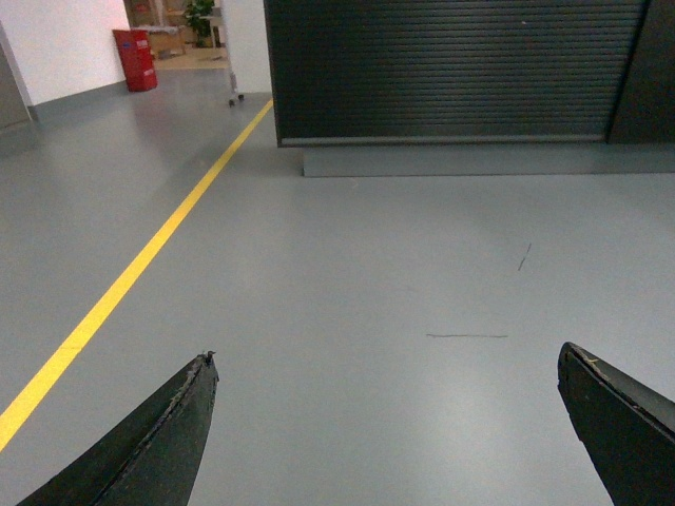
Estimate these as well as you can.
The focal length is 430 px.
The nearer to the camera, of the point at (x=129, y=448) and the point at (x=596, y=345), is the point at (x=129, y=448).
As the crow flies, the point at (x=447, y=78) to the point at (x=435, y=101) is 0.1 metres.
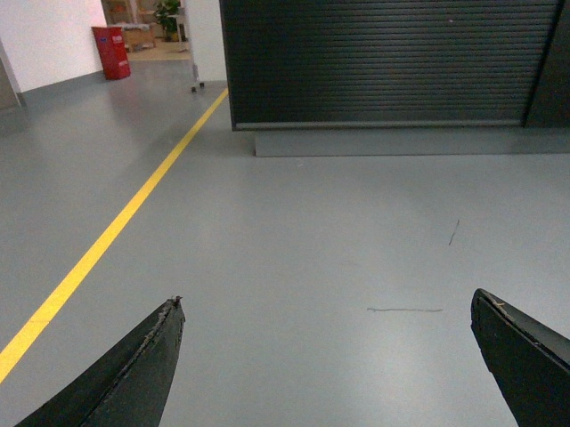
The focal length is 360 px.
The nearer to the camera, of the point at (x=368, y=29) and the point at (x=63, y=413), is the point at (x=63, y=413).
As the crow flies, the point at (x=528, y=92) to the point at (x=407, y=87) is 0.5 metres.
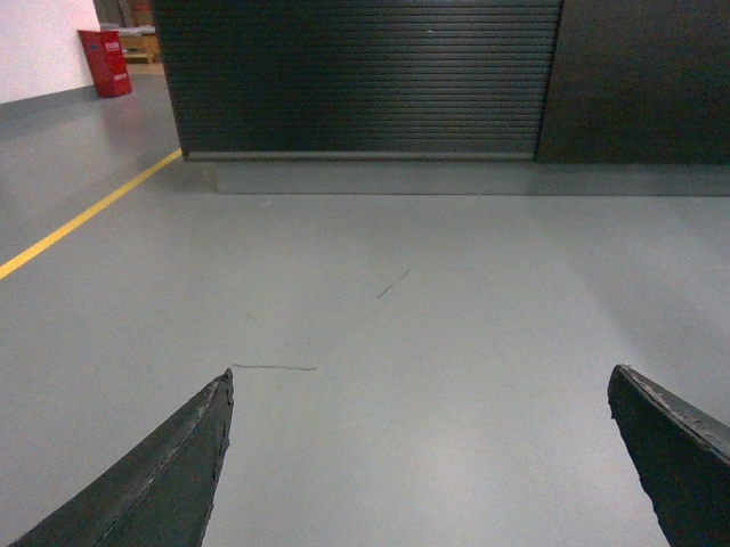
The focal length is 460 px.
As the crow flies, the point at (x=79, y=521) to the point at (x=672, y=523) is 0.1 metres.
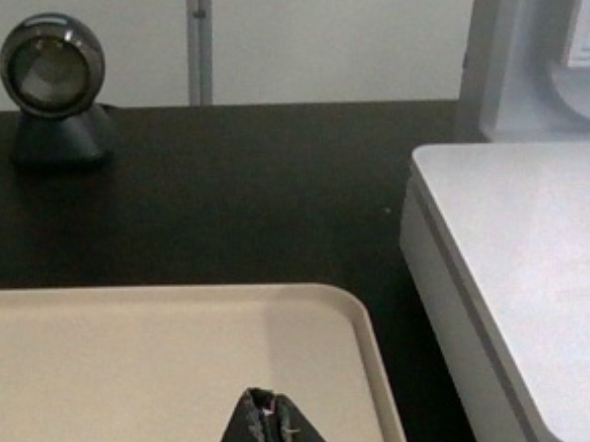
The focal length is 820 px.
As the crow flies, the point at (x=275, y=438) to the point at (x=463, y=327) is 0.4 metres.
